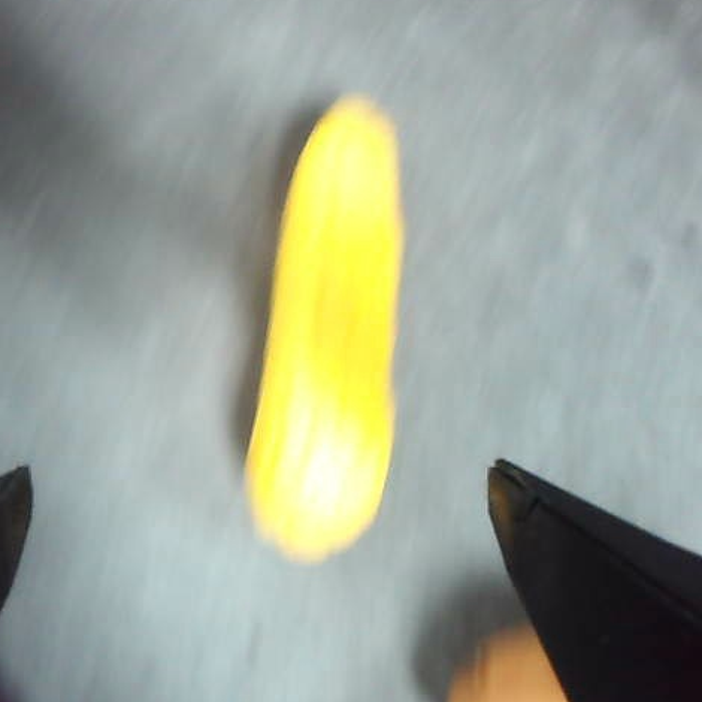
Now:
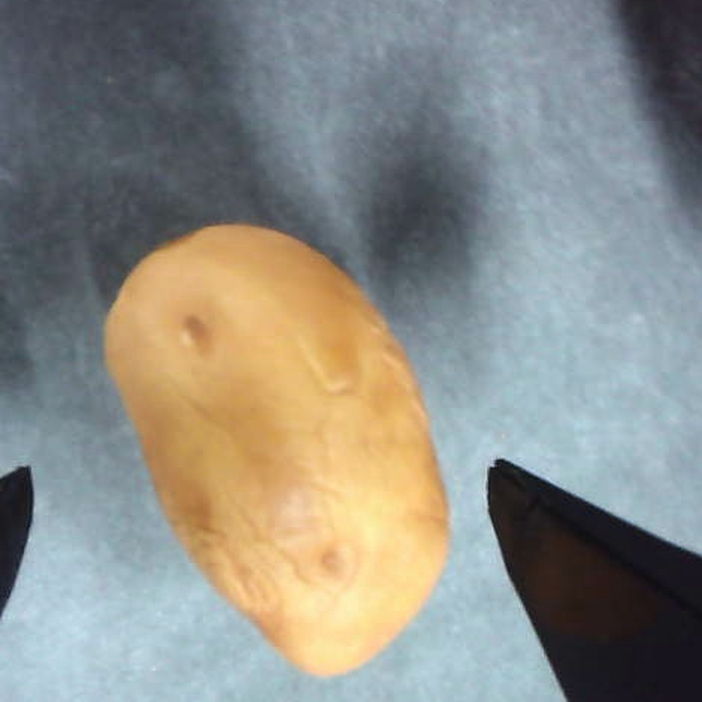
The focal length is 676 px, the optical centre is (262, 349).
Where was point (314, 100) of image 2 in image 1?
hidden
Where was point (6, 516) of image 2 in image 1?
on the gripper
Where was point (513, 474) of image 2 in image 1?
on the gripper
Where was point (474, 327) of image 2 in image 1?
hidden
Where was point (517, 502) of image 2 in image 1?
on the gripper
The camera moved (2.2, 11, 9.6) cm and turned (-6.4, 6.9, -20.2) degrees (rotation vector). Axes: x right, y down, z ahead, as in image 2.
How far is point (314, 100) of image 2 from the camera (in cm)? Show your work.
Same point in image 1: hidden, so can't triangulate
Estimated depth ≈ 16.7 cm
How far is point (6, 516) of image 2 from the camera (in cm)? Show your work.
Same point in image 1: it moves with the camera, so can't triangulate
Estimated depth ≈ 11.6 cm
